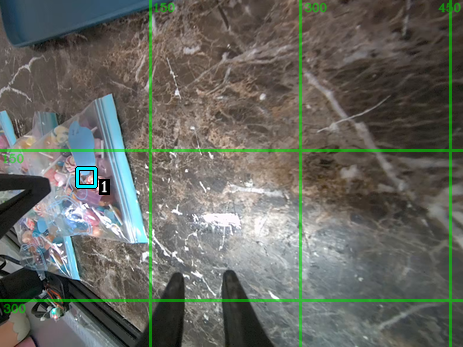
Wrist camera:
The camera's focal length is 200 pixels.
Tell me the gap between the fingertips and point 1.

21 cm

